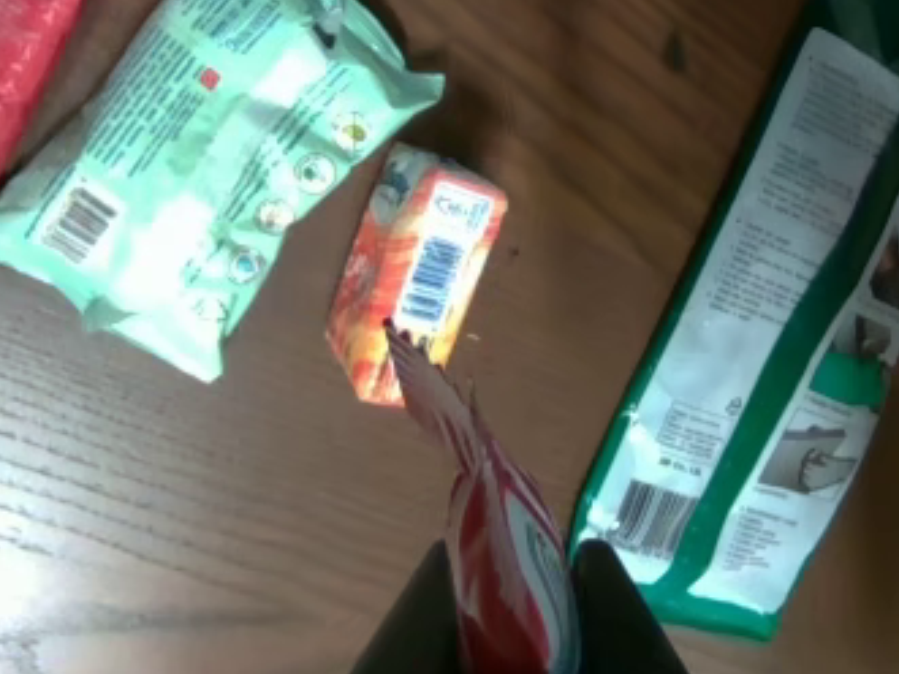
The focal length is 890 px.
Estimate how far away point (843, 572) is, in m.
0.451
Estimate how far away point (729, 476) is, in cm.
39.0
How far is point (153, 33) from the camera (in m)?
0.245
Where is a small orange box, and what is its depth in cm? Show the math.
Pixel: (422, 275)
Edges: (362, 400), (452, 164)
Size in the image = √((452 - 362)² + (400 - 164)²) = 253 px
Actual size ≈ 7.7 cm
Distance = focal length × actual size / size in the image = 890 × 7.7 / 253 = 27.1 cm
